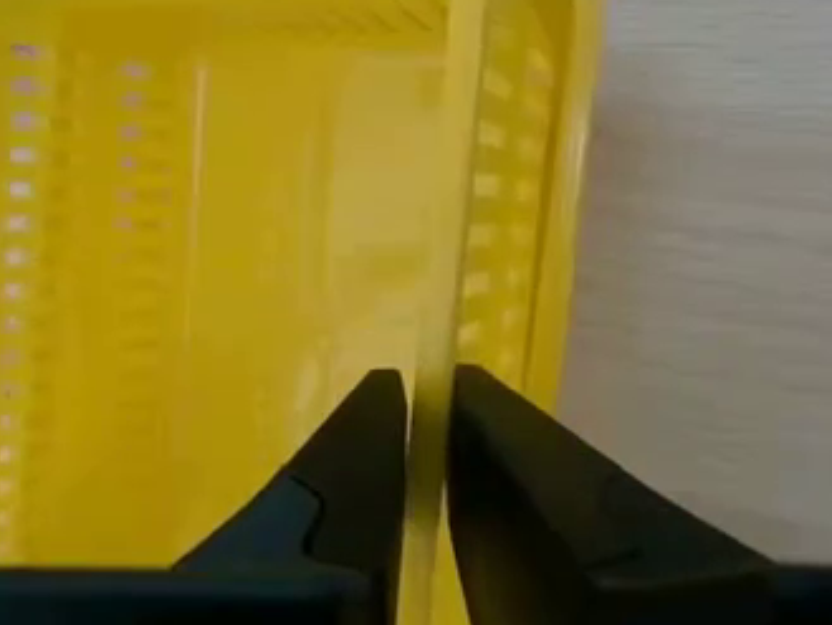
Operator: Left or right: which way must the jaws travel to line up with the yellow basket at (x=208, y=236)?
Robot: left
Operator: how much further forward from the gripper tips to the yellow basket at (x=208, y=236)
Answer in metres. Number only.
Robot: 0.091
